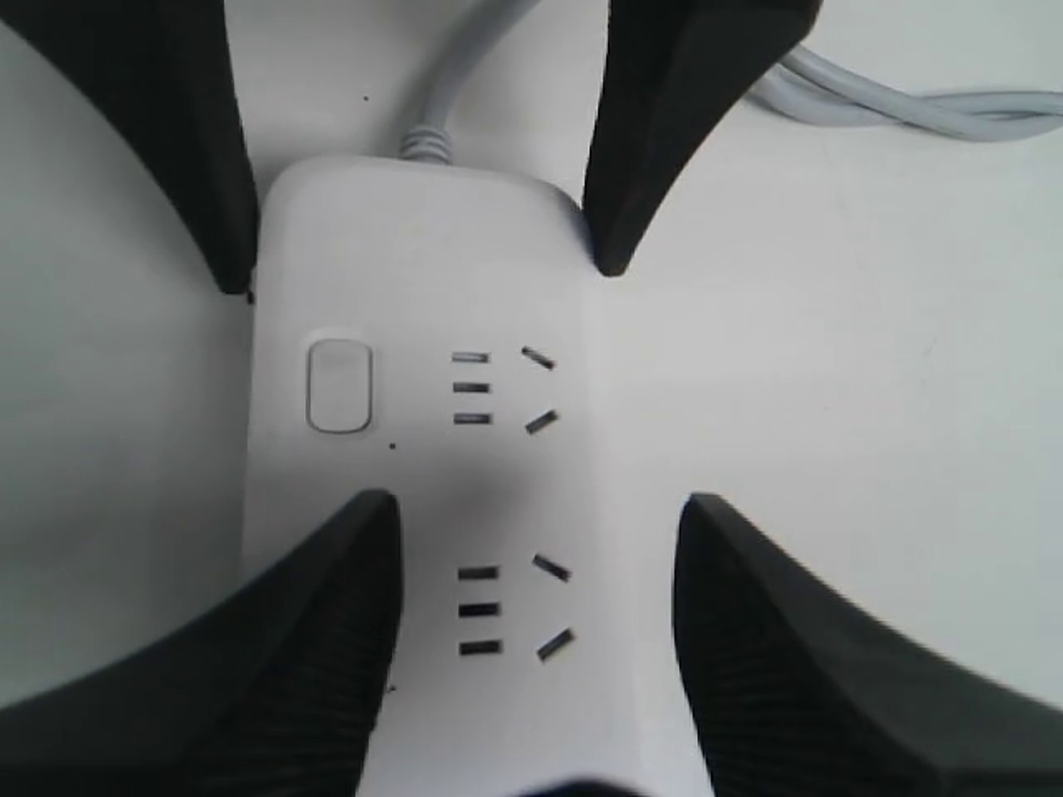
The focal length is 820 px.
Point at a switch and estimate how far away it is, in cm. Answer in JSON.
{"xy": [341, 364], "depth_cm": 15.7}
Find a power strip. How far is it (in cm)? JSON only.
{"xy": [422, 289], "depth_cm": 16.7}
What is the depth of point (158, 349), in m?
0.177
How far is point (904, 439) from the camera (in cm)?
22.7
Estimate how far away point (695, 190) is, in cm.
23.1
